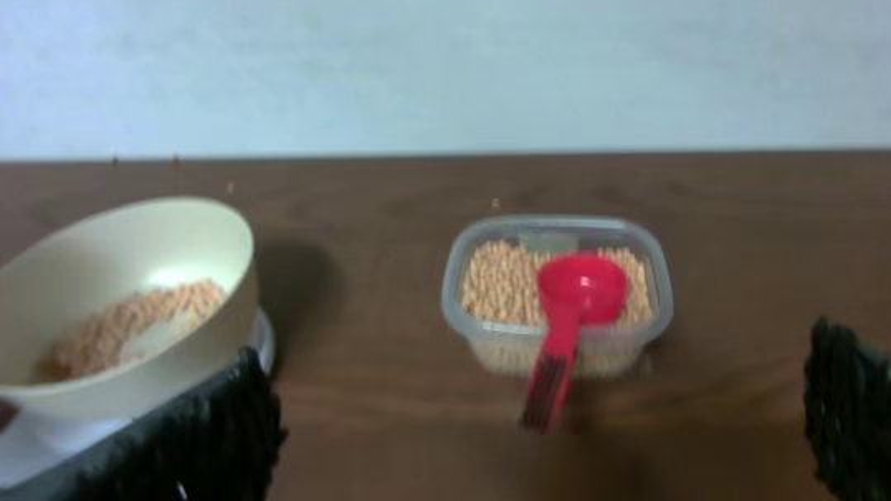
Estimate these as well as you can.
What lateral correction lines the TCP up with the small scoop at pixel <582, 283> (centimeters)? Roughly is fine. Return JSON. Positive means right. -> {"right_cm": 4}
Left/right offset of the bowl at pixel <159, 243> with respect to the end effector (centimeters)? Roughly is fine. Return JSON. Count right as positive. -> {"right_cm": -28}
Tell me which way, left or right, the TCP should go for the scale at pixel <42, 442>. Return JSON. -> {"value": "left"}
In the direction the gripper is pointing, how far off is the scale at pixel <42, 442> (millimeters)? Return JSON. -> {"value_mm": 166}
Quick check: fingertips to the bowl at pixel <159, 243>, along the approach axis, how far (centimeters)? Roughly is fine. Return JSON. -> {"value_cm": 29}
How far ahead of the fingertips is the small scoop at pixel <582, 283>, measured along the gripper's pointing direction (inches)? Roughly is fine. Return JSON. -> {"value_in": 11}
